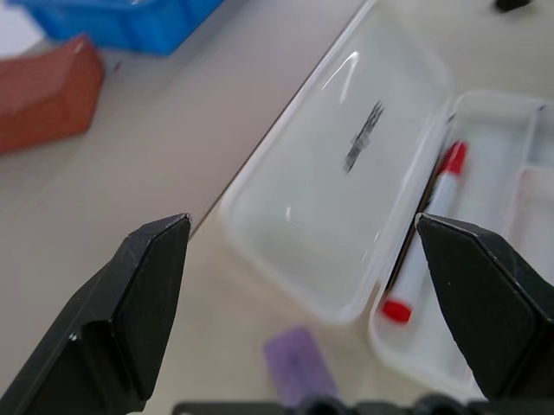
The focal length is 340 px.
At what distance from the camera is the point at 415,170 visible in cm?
21.0

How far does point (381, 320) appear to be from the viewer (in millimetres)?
170

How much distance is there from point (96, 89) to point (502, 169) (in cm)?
35.8

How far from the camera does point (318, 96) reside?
0.571 ft

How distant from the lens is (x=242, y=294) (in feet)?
0.636

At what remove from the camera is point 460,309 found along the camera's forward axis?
0.081m

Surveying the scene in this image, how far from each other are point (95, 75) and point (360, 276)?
1.071 feet

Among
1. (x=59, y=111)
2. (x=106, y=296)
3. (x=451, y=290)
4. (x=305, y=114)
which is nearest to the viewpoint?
(x=106, y=296)

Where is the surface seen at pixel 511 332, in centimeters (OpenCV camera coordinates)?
(4.6, 2.4, 6.5)

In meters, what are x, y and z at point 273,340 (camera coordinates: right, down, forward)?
(-0.001, 0.068, 0.175)

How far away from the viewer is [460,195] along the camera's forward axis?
20.4 centimetres

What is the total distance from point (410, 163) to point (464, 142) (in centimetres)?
4.2

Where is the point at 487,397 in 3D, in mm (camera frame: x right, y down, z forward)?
(45, 40, 71)

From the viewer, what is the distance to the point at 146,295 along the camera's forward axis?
0.071 m

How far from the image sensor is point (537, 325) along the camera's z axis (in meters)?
0.060

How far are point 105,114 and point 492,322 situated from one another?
1.139 ft

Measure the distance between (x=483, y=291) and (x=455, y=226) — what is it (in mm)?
19

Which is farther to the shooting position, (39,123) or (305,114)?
(39,123)

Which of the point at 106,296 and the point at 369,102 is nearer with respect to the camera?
the point at 106,296

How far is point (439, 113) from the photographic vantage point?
239 mm

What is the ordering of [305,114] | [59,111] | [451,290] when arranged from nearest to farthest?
1. [451,290]
2. [305,114]
3. [59,111]

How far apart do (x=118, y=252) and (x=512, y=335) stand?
0.081 metres

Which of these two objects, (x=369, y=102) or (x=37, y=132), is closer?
(x=369, y=102)
